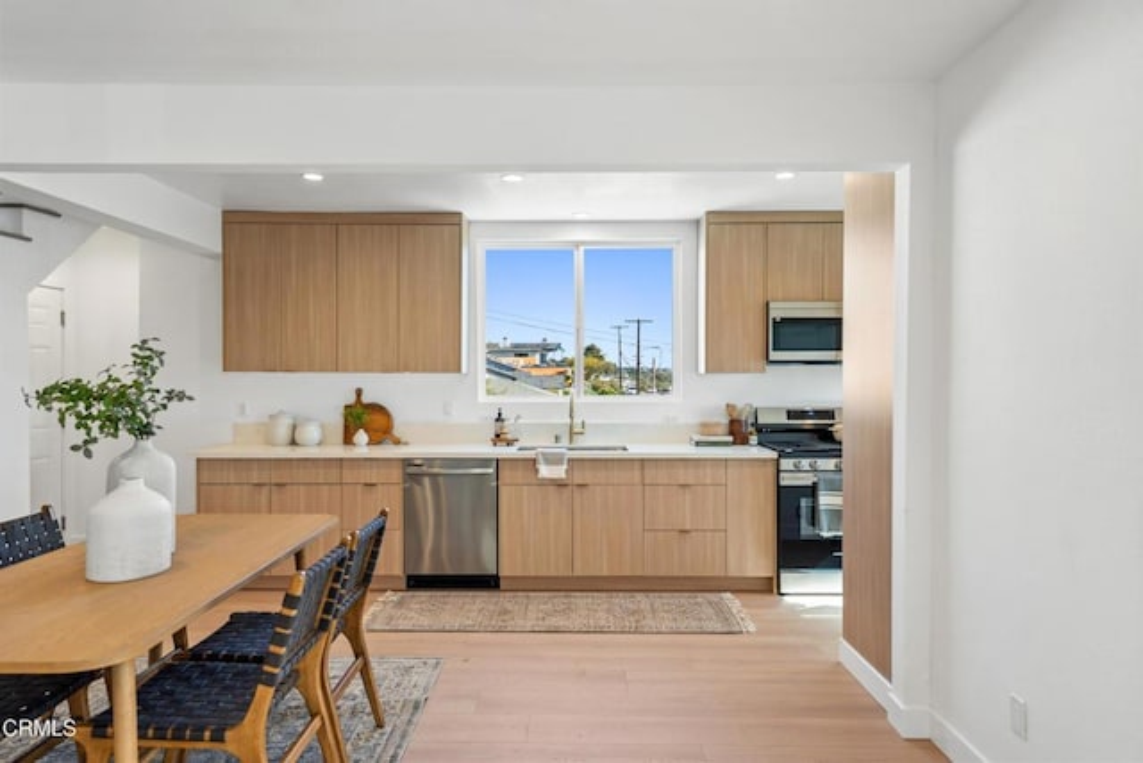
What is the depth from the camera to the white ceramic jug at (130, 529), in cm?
206.2
